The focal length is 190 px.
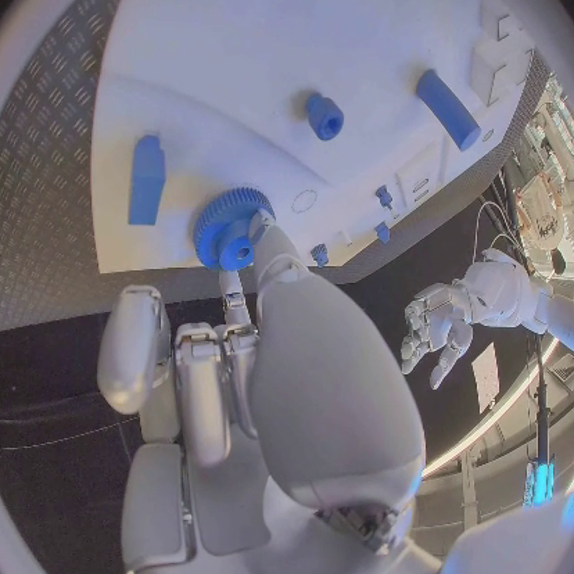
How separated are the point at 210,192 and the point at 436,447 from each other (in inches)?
53.80

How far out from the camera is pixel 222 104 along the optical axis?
56 millimetres

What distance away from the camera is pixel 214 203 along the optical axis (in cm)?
10.5

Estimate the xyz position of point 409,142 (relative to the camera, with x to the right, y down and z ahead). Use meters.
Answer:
(0.108, -0.105, 0.128)

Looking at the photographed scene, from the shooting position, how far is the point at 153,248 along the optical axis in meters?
0.111

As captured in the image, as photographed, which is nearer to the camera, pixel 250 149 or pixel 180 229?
pixel 250 149

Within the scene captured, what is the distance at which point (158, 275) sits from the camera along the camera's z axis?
0.139 metres

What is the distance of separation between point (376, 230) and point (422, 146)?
0.153 metres

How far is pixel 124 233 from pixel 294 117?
0.357ft

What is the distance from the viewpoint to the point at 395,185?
188 millimetres

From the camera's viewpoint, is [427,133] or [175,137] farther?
[427,133]

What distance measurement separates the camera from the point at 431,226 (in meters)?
0.477

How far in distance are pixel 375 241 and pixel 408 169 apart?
0.207 metres

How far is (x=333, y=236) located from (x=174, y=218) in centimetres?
19.2

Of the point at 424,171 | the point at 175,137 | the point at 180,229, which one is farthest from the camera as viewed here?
the point at 424,171

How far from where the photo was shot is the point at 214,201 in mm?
106

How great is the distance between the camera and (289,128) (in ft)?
0.252

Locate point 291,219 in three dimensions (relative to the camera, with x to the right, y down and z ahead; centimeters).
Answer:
(0.5, -4.9, 16.7)

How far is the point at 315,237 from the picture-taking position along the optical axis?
0.221 metres

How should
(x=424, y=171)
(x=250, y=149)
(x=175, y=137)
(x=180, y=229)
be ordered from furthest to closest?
(x=424, y=171), (x=180, y=229), (x=250, y=149), (x=175, y=137)

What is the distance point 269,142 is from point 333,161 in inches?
1.69

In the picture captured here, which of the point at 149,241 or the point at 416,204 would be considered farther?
the point at 416,204

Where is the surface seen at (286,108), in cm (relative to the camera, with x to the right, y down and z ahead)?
(0.0, -6.2, 6.8)
